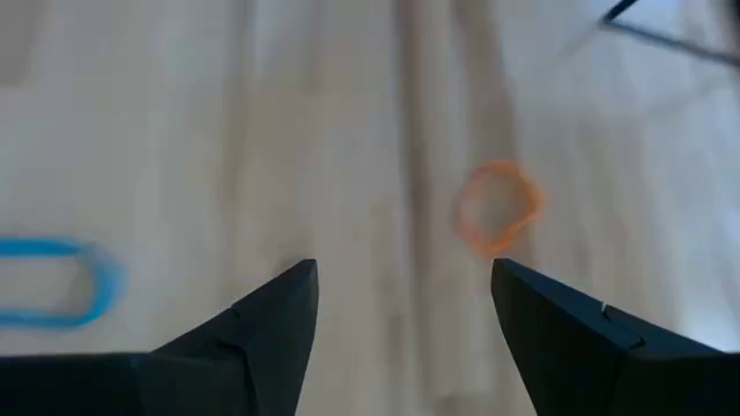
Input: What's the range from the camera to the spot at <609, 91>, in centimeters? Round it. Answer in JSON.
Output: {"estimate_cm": 31}
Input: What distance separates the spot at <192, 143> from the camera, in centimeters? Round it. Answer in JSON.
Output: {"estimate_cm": 18}
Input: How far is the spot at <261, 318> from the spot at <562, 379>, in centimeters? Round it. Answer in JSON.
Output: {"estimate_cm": 6}
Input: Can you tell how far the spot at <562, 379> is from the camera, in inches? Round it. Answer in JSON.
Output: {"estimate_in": 3}
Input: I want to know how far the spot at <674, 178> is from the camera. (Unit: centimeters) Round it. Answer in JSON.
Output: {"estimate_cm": 31}
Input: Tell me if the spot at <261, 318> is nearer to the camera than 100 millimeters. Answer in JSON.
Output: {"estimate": true}
